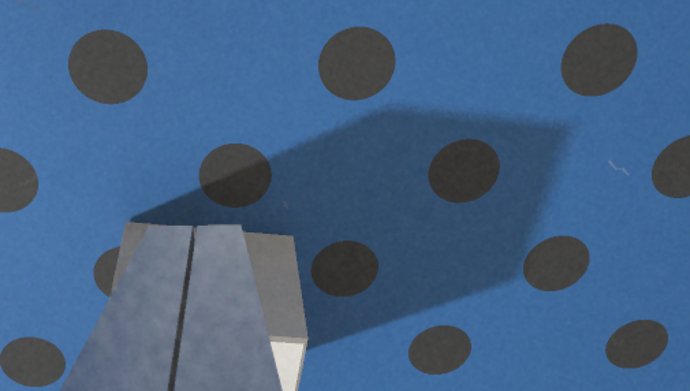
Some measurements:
Q1. Find out if pixel (40, 343) is farther than 12 cm from the camera
(Y/N)
A1. Y

Q2. Is the camera more than 7 cm away from pixel (287, 371)? (Y/N)
A2. Y

Q3. Need depth of pixel (470, 26) from the camera. In cm, please. Tell me briefly.
A3. Pixel (470, 26) sits about 18.2 cm away.

Q4. farther from camera: pixel (581, 327) or pixel (329, 107)? Tell me briefly.
A4. Pixel (581, 327) is further away.

Q5. How far does the camera sit from pixel (331, 73)? In cm, please. Tell me briefly.
A5. Around 18.3 cm.

